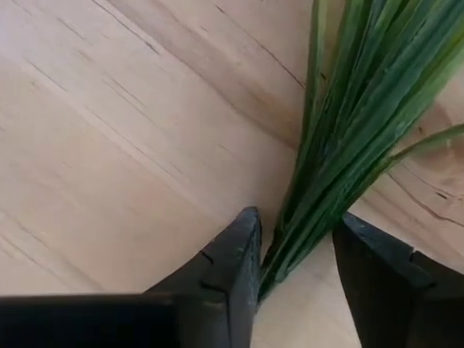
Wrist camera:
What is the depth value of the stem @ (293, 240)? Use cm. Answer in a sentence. Looking through the camera, the stem @ (293, 240) is about 9.5 centimeters away.
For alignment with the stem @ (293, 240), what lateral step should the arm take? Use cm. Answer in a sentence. The side-to-side move that centers the gripper on the stem @ (293, 240) is 0.4 centimeters to the left.
